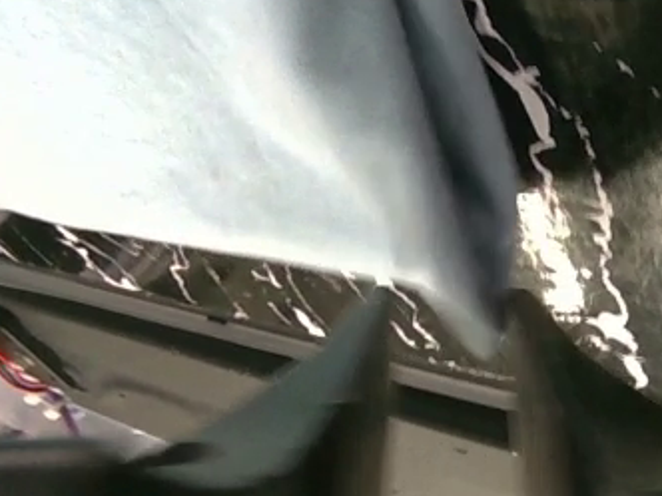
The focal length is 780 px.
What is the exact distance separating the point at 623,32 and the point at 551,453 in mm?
64

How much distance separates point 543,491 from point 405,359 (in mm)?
149

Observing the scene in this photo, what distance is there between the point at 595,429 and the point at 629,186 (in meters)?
0.067

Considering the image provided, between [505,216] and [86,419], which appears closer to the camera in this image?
[505,216]

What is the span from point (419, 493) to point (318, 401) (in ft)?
0.814

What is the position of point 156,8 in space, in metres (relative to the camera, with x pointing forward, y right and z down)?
(0.151, -0.032, -0.045)

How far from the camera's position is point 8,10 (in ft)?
0.619

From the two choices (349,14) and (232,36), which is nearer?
(349,14)

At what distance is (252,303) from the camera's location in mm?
273

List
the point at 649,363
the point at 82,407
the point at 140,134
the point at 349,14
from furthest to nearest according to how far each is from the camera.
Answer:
the point at 82,407
the point at 140,134
the point at 649,363
the point at 349,14

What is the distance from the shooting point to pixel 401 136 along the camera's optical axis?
131 mm

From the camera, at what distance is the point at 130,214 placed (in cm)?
23.3

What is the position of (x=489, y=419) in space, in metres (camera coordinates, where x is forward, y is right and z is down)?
(0.246, 0.050, 0.054)

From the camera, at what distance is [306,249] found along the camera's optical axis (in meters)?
0.189

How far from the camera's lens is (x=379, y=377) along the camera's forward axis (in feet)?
0.374

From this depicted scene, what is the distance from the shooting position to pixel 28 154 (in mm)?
240

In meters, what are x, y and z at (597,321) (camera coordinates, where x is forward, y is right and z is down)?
(0.170, 0.060, 0.017)

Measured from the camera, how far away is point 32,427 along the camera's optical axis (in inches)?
28.00

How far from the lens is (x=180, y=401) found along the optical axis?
0.423 m

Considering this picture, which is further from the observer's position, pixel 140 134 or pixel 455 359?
pixel 455 359

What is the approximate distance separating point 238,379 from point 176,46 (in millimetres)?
209

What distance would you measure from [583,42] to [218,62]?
7.0cm

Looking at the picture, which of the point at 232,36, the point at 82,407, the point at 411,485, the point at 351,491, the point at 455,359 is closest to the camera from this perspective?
the point at 351,491
